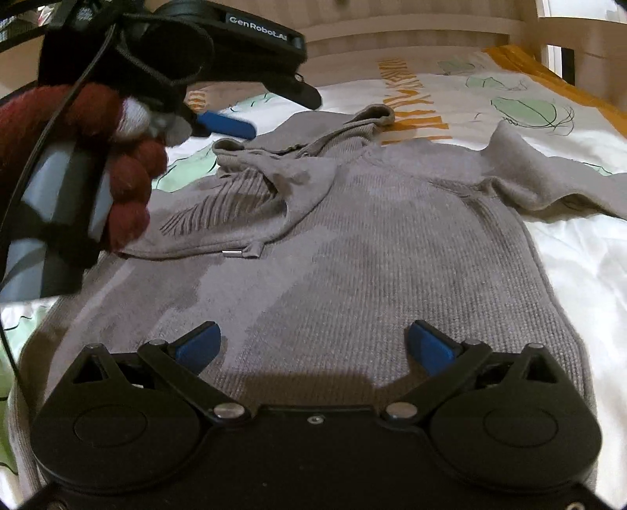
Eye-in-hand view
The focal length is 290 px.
- What's the additional depth of pixel column 253, row 332 compared with pixel column 100, row 139?
[A] 11.2 centimeters
[B] 6.5 centimeters
- B
- Looking at this photo, what's the depth of pixel column 357, row 219?
[A] 22.1 centimeters
[B] 44.0 centimeters
- A
- Would you say pixel column 361, row 314 sits under 7.6 centimeters away from the camera?
[A] No
[B] Yes
- A
- Order pixel column 506, row 149 and pixel column 400, row 20 by distance to the camera: which is closest?
[A] pixel column 506, row 149
[B] pixel column 400, row 20
- A
- what is distance of pixel column 308, row 370 to the camera
[A] 26.3 centimeters
[B] 13.4 centimeters
[C] 3.5 centimeters
[D] 6.8 centimeters
- B
- Taking depth into account, what's the distance between pixel column 361, row 314 and pixel column 400, row 20?
[A] 113.1 centimeters
[B] 10.9 centimeters
[C] 23.8 centimeters
[D] 51.9 centimeters
- A
